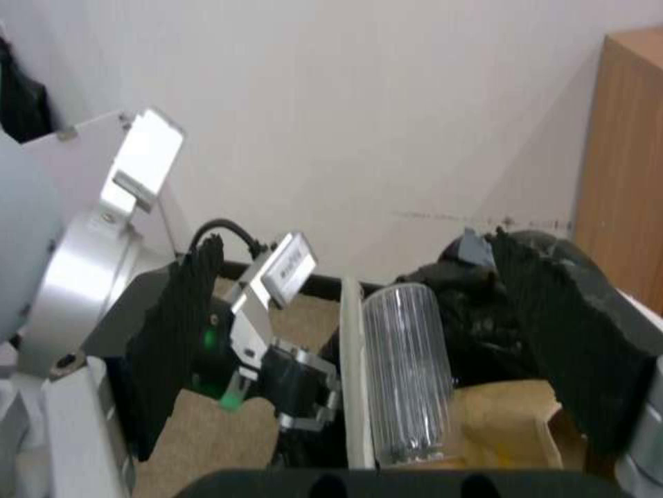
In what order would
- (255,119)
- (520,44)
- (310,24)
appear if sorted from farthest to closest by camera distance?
(255,119)
(310,24)
(520,44)

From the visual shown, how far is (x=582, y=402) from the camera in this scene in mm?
86

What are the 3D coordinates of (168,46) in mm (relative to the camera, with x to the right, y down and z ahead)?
(-396, -370, 824)

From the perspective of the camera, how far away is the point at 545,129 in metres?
0.573

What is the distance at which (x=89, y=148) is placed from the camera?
2.847 ft

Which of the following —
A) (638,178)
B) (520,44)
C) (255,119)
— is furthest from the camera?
(255,119)

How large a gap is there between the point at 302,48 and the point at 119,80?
0.582 meters

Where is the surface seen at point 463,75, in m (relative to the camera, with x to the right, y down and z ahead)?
(0.231, -0.228, 0.592)

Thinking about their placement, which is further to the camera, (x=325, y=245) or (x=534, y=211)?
(x=325, y=245)

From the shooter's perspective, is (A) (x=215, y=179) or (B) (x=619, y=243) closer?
(B) (x=619, y=243)

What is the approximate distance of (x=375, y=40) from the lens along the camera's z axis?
62.8cm

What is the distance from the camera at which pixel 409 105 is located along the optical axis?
0.648m

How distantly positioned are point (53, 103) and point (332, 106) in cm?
97.4

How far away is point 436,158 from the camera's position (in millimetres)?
665

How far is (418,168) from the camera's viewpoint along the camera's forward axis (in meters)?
0.688

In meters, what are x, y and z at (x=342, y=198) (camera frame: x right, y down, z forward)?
(0.026, -0.088, 0.785)

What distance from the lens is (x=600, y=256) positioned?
441 mm

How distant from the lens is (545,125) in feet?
1.873

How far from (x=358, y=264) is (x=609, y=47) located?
1.786ft

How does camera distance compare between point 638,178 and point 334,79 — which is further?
point 334,79

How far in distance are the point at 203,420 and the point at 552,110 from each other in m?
0.759

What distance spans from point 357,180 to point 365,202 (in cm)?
4.2

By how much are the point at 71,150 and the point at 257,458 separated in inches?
28.53
